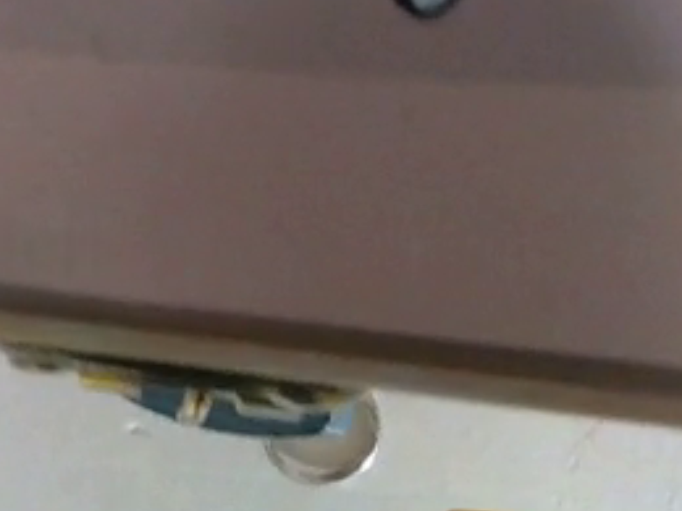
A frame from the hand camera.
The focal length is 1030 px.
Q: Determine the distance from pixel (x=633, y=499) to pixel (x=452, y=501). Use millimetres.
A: ~23 mm
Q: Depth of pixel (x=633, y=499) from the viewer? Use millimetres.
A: ~141 mm
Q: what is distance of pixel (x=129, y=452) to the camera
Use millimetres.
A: ~141 mm
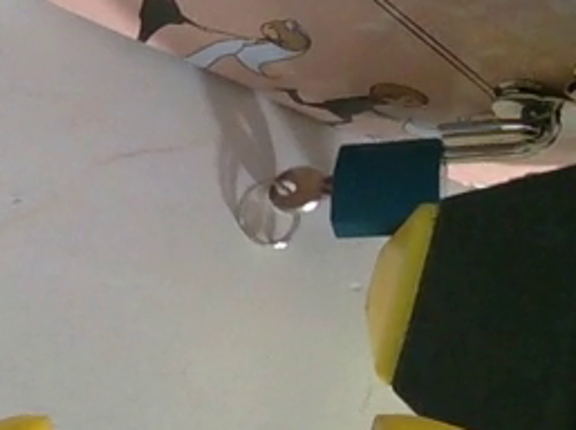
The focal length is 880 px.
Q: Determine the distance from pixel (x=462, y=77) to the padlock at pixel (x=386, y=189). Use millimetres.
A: ~29 mm
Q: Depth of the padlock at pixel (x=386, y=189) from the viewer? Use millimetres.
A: ~193 mm
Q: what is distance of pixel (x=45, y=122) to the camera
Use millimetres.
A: ~186 mm
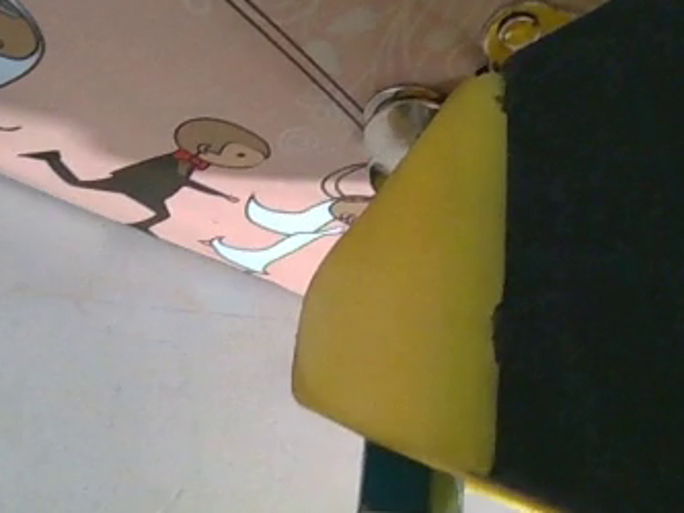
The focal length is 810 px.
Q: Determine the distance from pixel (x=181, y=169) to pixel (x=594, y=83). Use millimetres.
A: ~71 mm
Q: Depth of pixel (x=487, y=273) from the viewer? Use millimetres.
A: ~67 mm
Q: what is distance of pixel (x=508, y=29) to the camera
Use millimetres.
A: ~91 mm
